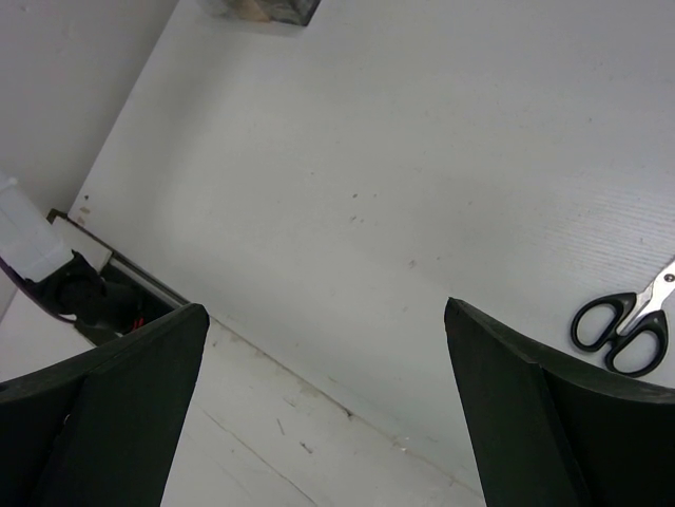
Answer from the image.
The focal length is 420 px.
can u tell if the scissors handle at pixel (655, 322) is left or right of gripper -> For the scissors handle at pixel (655, 322), it's right.
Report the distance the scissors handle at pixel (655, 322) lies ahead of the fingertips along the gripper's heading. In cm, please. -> Roughly 8.3 centimeters ahead of the tips.
